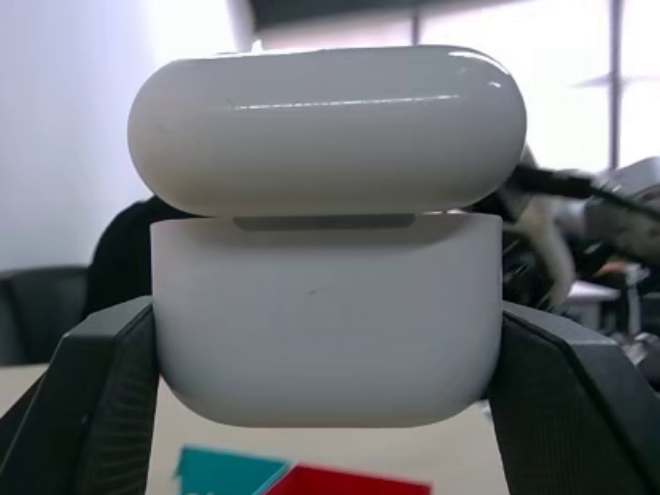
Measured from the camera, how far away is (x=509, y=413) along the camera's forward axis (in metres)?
0.089

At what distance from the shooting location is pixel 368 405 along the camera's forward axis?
3.45 inches

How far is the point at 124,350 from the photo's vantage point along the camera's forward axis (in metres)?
0.077

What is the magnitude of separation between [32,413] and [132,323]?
0.023 meters

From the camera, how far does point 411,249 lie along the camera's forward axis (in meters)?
0.086

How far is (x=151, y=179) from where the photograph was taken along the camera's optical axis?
0.080 meters

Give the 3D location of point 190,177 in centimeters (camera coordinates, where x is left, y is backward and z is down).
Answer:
(1.7, -7.8, -0.9)

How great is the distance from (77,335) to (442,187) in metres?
0.050

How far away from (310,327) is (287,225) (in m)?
0.015

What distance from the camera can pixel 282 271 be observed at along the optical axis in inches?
3.42

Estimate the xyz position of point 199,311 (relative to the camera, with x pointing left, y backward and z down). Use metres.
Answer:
(0.019, -0.089, 0.009)

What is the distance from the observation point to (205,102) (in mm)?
76

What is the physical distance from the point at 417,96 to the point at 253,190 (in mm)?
23

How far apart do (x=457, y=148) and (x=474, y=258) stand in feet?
0.060

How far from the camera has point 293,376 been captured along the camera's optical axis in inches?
3.47

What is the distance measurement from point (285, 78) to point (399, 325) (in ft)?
0.117

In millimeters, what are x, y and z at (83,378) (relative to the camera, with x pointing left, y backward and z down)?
(28, -69, 15)

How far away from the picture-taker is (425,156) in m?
0.076
